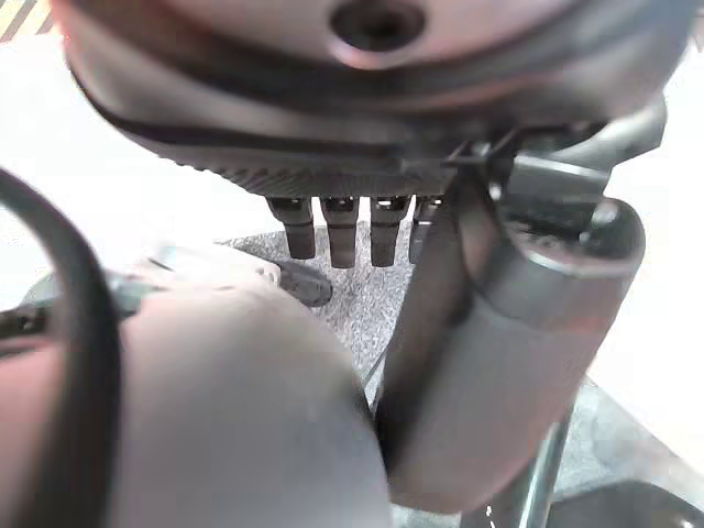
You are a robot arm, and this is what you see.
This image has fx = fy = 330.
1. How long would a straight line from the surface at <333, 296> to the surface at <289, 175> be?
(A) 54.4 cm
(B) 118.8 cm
A
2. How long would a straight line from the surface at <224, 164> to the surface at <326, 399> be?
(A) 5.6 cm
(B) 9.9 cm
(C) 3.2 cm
A
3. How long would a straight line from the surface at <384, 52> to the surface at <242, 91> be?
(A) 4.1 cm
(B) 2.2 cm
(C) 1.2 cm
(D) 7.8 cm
B
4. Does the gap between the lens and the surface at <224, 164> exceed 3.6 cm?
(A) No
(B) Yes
B
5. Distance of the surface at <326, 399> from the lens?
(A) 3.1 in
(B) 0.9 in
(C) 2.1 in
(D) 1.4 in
A
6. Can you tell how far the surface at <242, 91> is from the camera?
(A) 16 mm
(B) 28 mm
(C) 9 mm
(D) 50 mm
D
